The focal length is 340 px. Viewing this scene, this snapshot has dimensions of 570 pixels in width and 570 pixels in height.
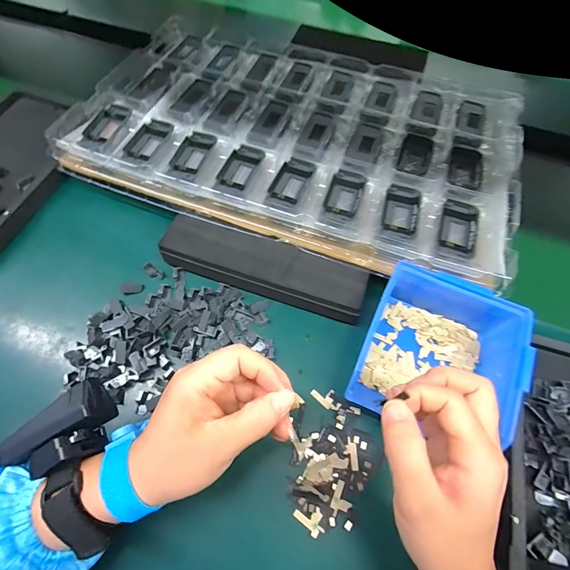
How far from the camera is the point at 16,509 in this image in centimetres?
20.8

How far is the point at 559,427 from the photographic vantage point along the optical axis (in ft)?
0.943

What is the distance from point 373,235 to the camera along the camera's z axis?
33.5cm

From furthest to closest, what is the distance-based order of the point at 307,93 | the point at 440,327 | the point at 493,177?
the point at 307,93 > the point at 493,177 > the point at 440,327

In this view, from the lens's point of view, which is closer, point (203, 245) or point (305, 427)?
point (305, 427)

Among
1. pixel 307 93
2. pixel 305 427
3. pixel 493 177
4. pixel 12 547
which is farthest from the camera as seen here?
pixel 307 93

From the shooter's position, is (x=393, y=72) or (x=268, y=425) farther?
(x=393, y=72)

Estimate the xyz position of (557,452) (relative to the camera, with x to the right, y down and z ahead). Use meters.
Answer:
(0.228, 0.141, 0.280)

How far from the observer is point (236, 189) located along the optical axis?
36.0cm

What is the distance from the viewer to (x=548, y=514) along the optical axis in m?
0.264

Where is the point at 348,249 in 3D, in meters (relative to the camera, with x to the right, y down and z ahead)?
(0.064, -0.036, 0.340)

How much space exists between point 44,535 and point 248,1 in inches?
34.01

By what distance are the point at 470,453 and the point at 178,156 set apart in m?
0.378

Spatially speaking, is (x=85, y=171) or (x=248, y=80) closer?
(x=85, y=171)

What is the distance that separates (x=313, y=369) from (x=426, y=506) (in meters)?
0.168

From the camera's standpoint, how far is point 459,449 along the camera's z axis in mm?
187

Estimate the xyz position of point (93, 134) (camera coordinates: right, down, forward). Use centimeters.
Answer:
(-22.3, -17.5, 39.2)

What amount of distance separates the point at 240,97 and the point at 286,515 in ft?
1.506

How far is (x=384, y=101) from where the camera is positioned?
427 mm

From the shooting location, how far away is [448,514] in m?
0.174

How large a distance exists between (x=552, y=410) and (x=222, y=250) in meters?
0.339

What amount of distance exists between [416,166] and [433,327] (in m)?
0.184

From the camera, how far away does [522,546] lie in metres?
0.254
